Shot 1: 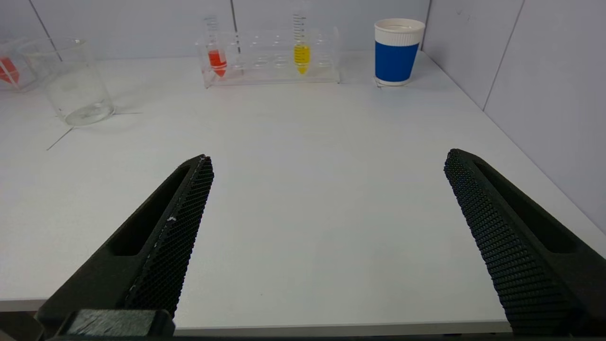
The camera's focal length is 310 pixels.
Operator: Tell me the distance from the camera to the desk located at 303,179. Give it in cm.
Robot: 32.8 cm
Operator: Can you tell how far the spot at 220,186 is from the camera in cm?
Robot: 32.2 cm
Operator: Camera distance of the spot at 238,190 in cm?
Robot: 31.7 cm
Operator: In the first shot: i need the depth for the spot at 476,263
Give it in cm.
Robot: 24.0 cm
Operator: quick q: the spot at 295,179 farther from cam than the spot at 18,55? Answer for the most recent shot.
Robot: No
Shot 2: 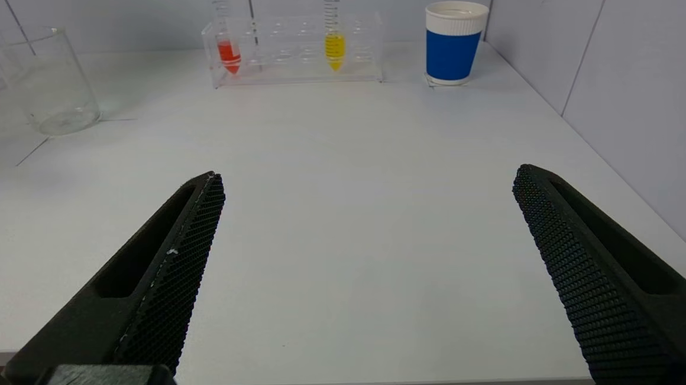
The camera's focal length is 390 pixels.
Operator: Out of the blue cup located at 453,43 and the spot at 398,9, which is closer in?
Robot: The blue cup located at 453,43
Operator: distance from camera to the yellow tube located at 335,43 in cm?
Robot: 51.0 cm
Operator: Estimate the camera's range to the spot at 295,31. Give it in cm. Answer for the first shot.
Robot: 50.5 cm
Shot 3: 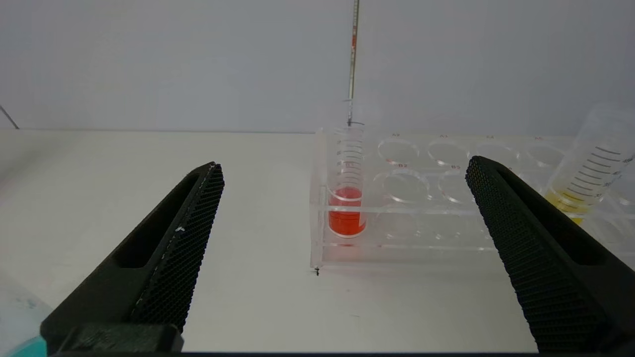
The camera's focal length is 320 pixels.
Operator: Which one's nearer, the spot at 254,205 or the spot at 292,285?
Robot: The spot at 292,285
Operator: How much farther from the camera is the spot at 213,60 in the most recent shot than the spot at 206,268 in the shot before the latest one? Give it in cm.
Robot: 4.6 cm
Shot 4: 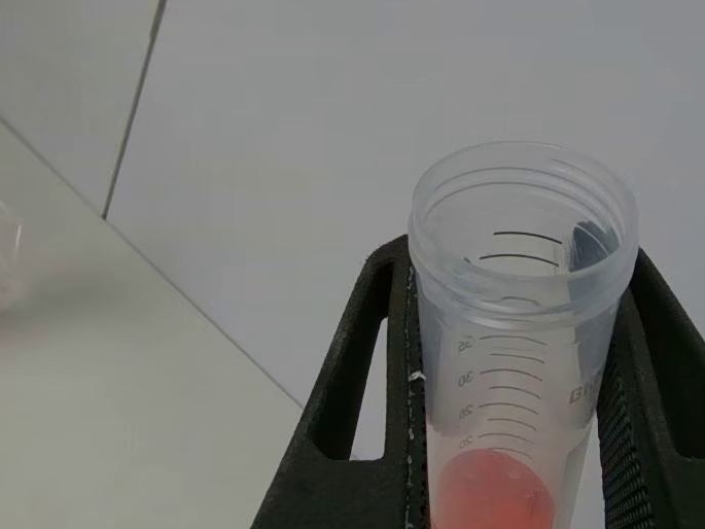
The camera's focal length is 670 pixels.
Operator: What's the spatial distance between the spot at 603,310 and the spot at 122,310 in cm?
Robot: 41.5 cm
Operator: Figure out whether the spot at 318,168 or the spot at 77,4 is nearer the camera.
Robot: The spot at 318,168
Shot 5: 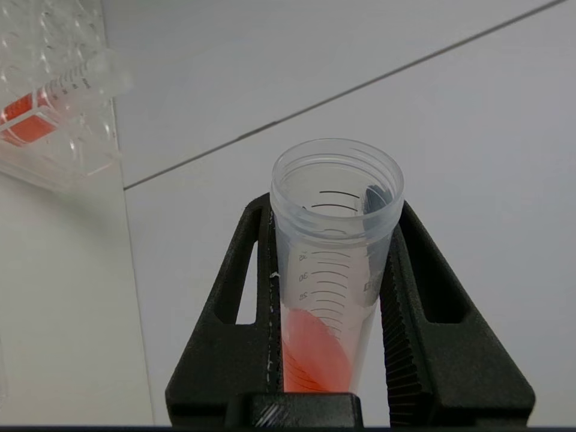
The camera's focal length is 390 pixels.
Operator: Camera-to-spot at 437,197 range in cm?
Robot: 33.6 cm
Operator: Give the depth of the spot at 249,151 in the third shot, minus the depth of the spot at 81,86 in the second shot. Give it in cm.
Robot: -8.8 cm
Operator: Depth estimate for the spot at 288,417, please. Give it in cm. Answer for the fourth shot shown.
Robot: 45.5 cm
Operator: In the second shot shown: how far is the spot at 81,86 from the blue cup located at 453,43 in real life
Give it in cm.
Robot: 44.1 cm
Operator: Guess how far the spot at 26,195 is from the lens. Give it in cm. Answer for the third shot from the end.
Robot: 30.3 cm
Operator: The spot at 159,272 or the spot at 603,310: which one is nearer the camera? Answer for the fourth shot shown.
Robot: The spot at 603,310
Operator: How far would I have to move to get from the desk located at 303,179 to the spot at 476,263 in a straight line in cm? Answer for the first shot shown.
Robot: 17.4 cm
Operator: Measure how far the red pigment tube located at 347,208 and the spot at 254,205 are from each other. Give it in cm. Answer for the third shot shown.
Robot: 11.1 cm
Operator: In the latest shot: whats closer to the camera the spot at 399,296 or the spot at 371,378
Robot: The spot at 399,296
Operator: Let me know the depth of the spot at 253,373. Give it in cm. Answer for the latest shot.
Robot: 7.1 cm
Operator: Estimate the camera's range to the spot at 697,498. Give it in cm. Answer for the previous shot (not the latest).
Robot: 6.9 cm
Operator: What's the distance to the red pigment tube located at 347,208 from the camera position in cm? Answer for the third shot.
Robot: 21.1 cm
